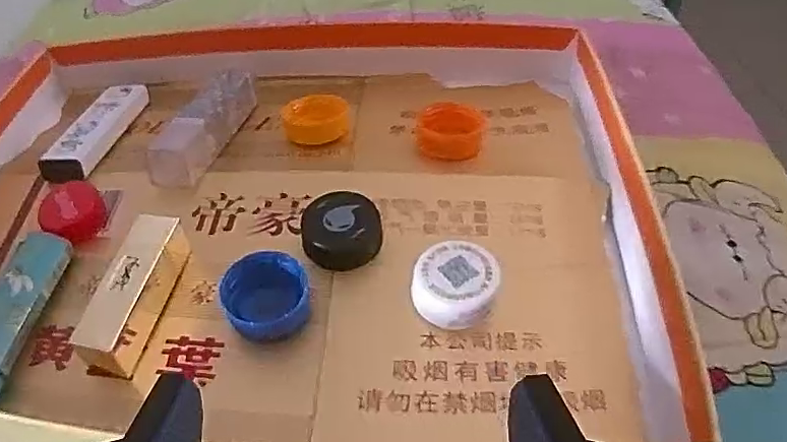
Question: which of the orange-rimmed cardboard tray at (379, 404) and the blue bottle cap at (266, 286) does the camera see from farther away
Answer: blue bottle cap

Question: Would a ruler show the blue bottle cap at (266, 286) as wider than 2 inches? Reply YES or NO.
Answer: NO.

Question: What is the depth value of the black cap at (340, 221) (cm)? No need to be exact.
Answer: 23

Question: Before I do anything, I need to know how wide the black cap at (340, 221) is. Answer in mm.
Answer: 29

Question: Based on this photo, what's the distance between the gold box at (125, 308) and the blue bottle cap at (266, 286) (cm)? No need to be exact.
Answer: 5

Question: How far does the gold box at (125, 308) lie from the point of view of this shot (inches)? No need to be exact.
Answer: 8

